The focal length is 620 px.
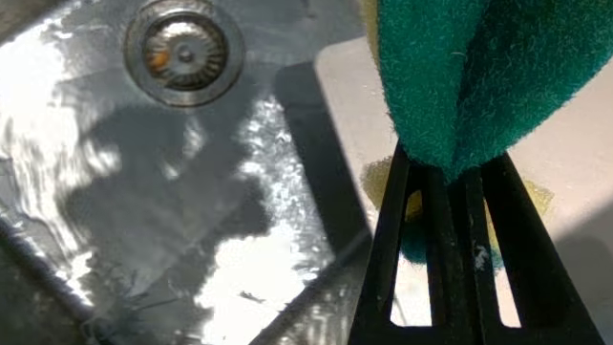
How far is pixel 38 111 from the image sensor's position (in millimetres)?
619

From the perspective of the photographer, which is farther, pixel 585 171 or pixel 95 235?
pixel 95 235

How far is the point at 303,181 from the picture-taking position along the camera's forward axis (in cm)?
63.4

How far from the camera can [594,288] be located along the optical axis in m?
0.456

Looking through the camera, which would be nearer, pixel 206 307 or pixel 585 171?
pixel 585 171

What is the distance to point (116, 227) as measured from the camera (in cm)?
61.0

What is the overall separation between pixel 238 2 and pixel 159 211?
0.227 meters

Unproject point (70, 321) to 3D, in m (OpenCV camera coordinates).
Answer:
(-0.199, 0.127, 0.566)

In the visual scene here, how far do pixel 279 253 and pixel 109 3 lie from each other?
29.7cm

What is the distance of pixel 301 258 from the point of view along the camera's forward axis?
0.622 metres

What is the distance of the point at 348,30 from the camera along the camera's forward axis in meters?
0.664

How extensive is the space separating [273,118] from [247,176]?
0.210 ft

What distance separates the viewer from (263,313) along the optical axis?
610mm

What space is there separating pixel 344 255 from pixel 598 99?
0.285 meters

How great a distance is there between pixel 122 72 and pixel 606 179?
0.460 metres

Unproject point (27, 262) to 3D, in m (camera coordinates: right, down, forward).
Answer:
(-0.243, 0.079, 0.588)

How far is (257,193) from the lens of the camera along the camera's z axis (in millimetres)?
628

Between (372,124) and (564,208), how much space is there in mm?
175

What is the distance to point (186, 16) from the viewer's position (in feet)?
2.125

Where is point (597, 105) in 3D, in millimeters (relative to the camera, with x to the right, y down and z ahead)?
(243, -56, 490)

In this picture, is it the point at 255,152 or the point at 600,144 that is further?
the point at 255,152
